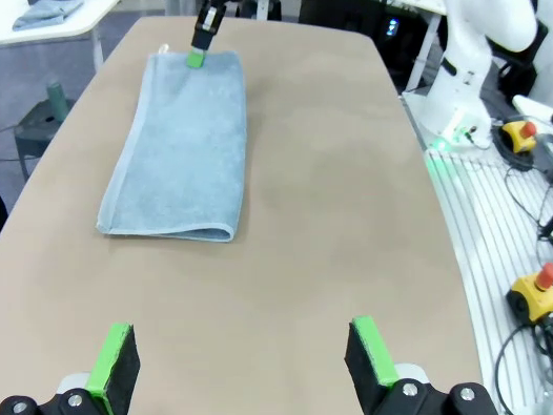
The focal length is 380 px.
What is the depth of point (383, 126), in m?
0.61
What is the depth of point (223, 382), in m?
0.34
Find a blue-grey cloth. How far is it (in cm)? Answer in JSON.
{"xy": [176, 186], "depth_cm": 48.1}
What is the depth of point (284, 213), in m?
0.48
